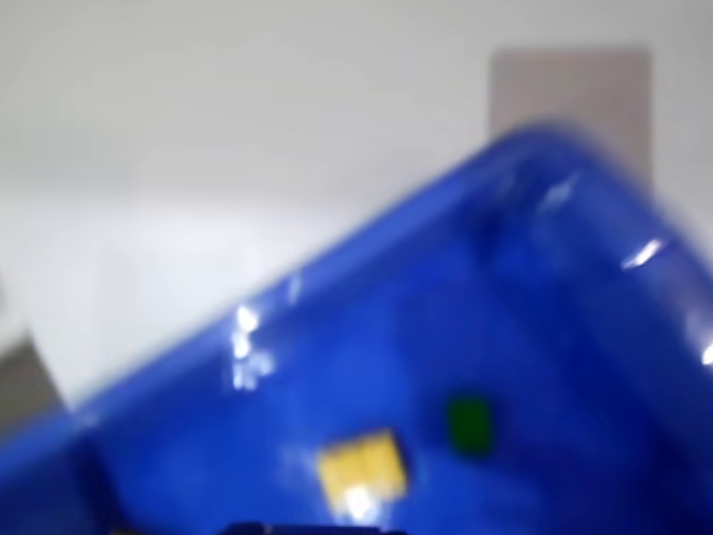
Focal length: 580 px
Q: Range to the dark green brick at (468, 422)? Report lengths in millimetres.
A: Looks like 182mm.
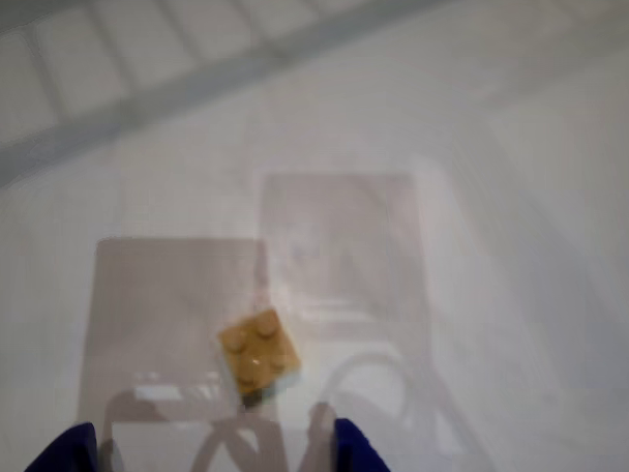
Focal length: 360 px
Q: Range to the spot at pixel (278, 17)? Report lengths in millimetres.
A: Looks like 162mm.
